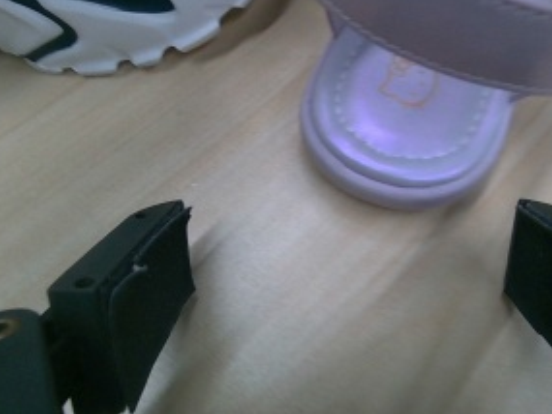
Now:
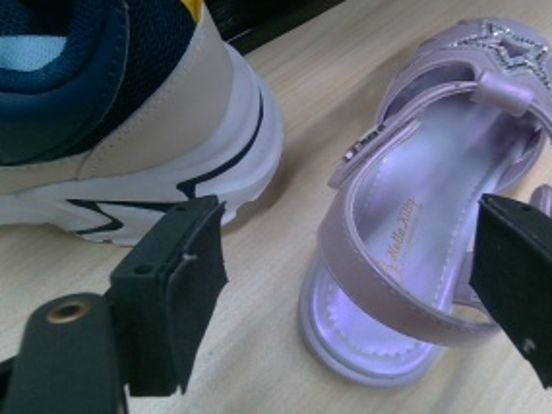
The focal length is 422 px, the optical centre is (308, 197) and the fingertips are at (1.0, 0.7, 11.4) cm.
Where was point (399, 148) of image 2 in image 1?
out of view
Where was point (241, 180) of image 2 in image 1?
out of view
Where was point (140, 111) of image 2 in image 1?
out of view
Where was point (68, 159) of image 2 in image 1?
out of view
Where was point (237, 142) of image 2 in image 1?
out of view
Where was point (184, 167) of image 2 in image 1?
out of view
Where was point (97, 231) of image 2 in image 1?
[51, 51]
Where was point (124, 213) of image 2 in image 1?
[73, 13]
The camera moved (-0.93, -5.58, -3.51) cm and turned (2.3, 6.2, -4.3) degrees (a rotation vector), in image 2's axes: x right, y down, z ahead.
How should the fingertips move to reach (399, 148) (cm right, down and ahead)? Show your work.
Match in image 1: out of view, so can't triangulate
Estimated depth ~ 15.9 cm
Right of the camera = (x - centre x) * depth / focal length = (399 - 308) * 15.9 / 422 = 3.4 cm
Down from the camera = (y - centre y) * depth / focal length = (148 - 197) * 15.9 / 422 = -1.8 cm
From the fingertips = (right, down, depth) - fingertips = (3.4, -1.8, 15.9) - (1.0, 0.7, 11.4) = (2.4, -2.5, 4.5) cm
Between the fingers? no
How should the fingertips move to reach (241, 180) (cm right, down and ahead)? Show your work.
Match in image 1: out of view, so can't triangulate
Estimated depth ~ 15.1 cm
Right of the camera = (x - centre x) * depth / focal length = (241 - 308) * 15.1 / 422 = -2.4 cm
Down from the camera = (y - centre y) * depth / focal length = (180 - 197) * 15.1 / 422 = -0.6 cm
From the fingertips = (right, down, depth) - fingertips = (-2.4, -0.6, 15.1) - (1.0, 0.7, 11.4) = (-3.4, -1.3, 3.7) cm
Between the fingers? no
